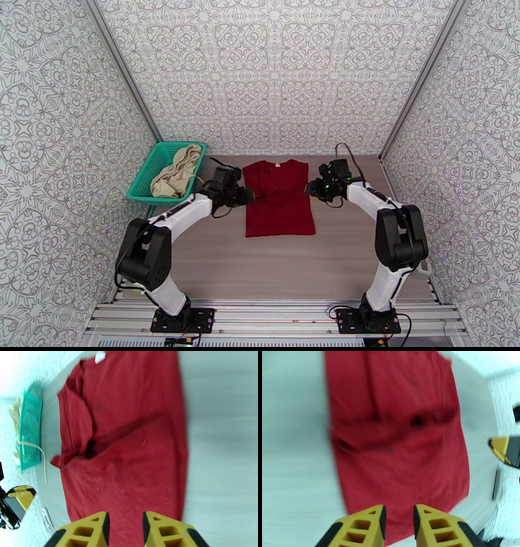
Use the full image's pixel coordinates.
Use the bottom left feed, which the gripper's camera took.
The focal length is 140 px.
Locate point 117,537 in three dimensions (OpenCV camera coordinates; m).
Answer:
(-0.020, 0.154, 0.203)

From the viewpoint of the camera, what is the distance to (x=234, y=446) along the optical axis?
4.46 inches

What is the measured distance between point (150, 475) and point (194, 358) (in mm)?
171

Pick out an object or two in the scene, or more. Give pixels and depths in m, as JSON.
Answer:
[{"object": "shirt", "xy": [129, 448], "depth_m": 0.190}]

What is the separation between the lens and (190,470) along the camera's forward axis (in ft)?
0.486

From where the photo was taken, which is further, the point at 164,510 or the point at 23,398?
the point at 23,398

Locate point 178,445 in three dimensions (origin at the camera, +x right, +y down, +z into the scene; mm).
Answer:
(59, -6, 154)

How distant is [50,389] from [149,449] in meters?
0.462

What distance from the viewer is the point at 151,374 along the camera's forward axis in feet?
0.541

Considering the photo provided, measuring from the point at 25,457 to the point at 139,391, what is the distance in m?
0.489

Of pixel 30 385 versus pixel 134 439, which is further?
pixel 30 385

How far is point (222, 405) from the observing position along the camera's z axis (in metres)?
0.119

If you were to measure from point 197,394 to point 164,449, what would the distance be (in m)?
0.081

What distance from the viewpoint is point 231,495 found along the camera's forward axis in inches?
4.52

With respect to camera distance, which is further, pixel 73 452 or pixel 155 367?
pixel 73 452

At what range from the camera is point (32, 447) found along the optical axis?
438 millimetres

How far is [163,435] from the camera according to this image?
0.536 ft

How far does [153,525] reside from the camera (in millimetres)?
69
